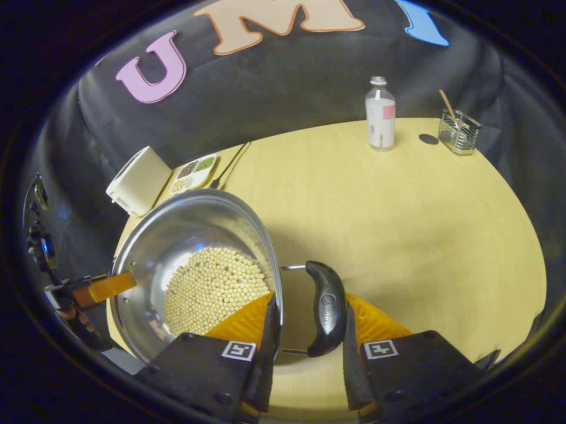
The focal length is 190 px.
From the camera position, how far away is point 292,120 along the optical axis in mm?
492

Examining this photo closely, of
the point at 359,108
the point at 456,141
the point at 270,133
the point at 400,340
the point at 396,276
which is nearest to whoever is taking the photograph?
the point at 400,340

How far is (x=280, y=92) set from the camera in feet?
1.35

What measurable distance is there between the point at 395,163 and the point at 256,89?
404 mm

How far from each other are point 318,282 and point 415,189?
11.22 inches

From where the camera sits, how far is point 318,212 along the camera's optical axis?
319 mm

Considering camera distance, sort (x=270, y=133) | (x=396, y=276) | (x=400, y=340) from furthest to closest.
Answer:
(x=270, y=133), (x=396, y=276), (x=400, y=340)

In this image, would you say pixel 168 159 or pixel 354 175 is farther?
pixel 168 159

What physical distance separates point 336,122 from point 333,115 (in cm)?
3.1

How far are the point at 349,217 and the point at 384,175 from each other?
0.13 m

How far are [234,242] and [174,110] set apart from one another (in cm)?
50.5

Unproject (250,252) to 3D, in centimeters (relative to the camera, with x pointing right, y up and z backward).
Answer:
(-3.7, -5.2, -20.7)

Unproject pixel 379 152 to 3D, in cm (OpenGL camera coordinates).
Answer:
(21.0, 15.3, -36.2)

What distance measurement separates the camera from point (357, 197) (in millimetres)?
312

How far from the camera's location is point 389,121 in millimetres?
293

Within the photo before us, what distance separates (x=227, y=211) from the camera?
191 millimetres

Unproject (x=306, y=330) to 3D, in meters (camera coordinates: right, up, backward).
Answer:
(0.025, -0.175, -0.202)

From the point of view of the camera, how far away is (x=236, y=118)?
0.49 m

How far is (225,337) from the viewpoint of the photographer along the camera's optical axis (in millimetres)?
74

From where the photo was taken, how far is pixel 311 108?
1.480ft

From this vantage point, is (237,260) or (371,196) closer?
(237,260)

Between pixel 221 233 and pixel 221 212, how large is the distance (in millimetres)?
43

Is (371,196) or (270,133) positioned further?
(270,133)
